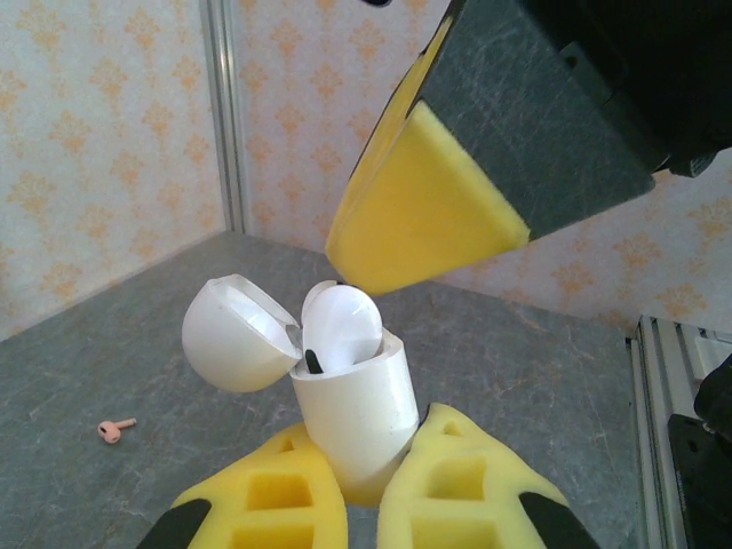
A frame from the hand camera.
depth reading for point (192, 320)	3 in
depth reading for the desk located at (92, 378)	20 in
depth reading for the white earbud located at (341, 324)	3 in
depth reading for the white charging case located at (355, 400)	3 in
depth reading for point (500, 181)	3 in
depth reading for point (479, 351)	22 in
